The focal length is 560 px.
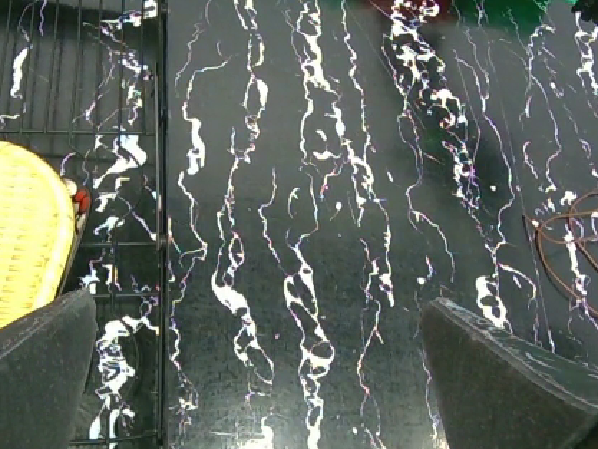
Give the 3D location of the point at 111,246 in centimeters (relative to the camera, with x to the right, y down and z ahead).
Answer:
(-13.5, 1.5, 39.4)

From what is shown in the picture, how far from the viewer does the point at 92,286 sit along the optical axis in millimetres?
382

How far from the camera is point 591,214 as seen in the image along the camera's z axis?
0.54 meters

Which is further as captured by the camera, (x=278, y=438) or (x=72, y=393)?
(x=278, y=438)

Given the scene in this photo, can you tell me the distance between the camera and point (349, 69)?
528mm

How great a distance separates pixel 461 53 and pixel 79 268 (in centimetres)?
42.5

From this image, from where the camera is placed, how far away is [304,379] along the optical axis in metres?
0.40

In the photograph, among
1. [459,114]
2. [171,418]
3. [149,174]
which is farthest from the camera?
[459,114]

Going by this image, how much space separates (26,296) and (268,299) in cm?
17.0

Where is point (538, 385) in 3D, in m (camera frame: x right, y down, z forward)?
(0.038, 0.026, 0.090)

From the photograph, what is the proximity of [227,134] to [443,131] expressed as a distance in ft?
0.68

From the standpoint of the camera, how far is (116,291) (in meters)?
0.39

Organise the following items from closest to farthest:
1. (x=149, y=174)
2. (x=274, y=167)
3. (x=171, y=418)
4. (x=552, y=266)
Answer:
(x=171, y=418), (x=149, y=174), (x=274, y=167), (x=552, y=266)

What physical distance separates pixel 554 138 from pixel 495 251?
15.7 centimetres

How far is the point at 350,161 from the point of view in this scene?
48.6 centimetres

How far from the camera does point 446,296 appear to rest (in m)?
0.46

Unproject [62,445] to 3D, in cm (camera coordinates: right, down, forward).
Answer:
(-5.3, 4.9, 12.0)

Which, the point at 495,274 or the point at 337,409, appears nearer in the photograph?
the point at 337,409

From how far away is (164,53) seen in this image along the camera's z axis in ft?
1.53

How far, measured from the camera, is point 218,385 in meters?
0.38

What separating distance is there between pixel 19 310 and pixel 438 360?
0.859 feet

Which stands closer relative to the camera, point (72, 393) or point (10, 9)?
point (72, 393)

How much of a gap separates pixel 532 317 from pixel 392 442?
16.9cm
